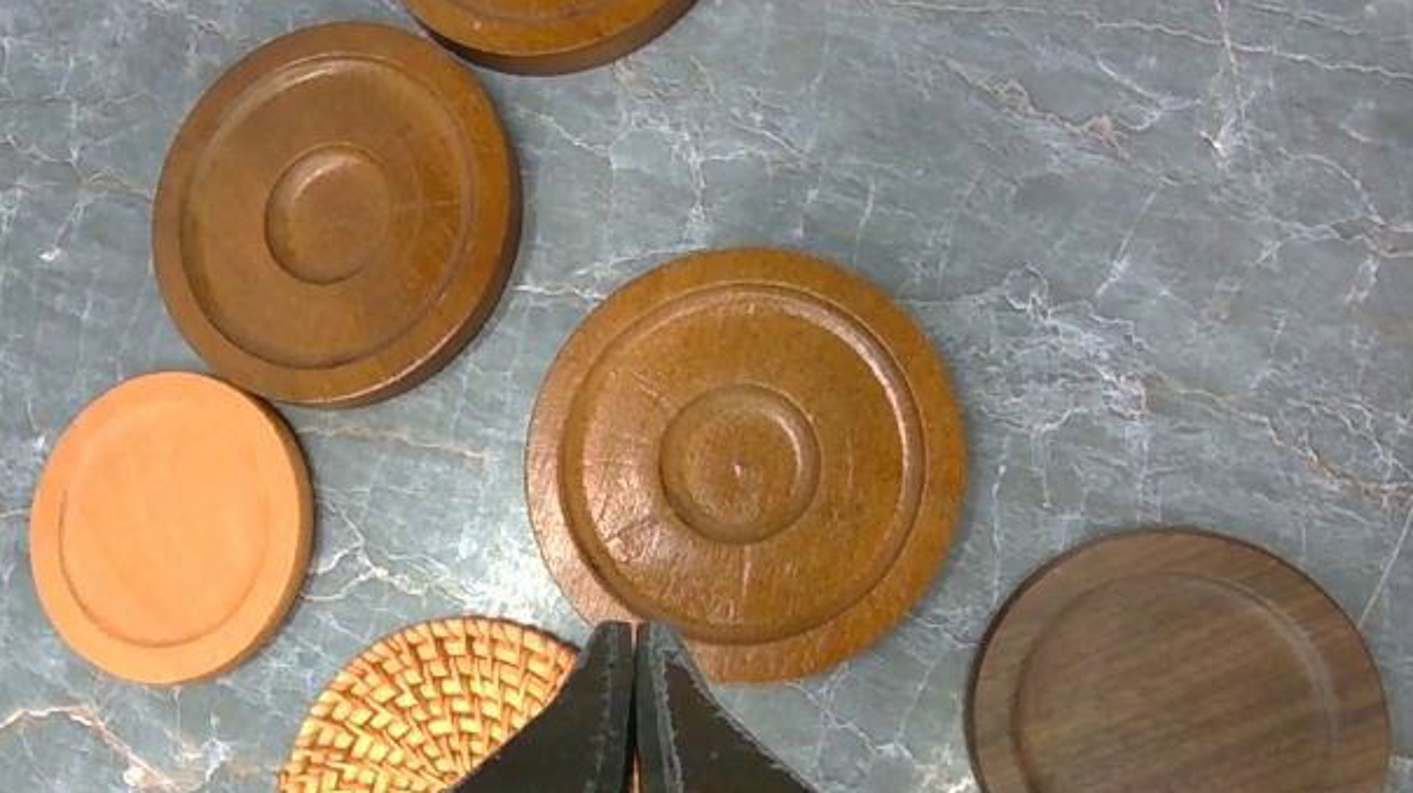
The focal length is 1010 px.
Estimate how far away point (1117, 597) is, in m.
0.235
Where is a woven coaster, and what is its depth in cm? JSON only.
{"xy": [447, 686], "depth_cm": 26.8}
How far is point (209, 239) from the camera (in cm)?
29.0
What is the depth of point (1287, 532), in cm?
23.5
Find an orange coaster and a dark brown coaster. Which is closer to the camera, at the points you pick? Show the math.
Orange coaster: at (171, 511), depth: about 28.8 cm
Dark brown coaster: at (742, 438), depth: about 25.6 cm
Depths: 25.6 < 28.8
Closer to the camera: dark brown coaster
